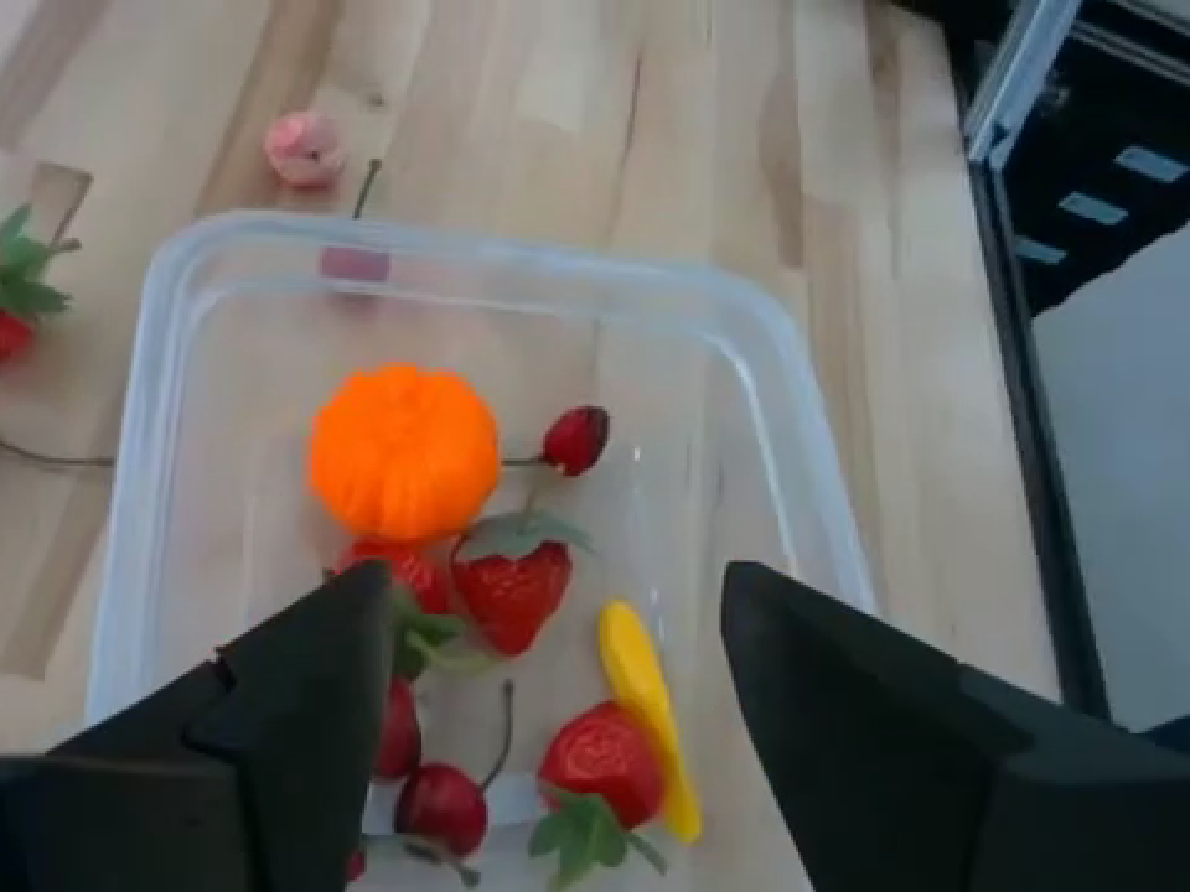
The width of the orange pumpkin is 5.0 centimeters.
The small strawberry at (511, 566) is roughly 3.2 centimeters across.
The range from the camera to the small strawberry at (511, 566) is 20.9 centimeters.
